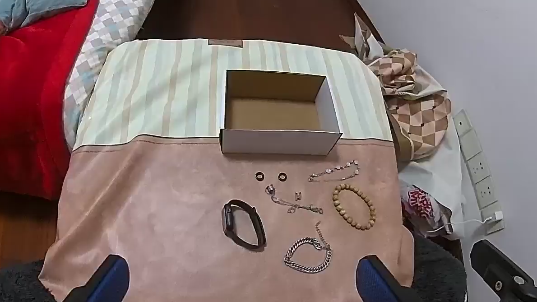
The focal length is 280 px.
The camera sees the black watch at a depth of 39.3 cm.
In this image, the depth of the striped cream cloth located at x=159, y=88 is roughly 48.5 cm.
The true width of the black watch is 5.6 cm.
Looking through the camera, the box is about 48.1 cm away.
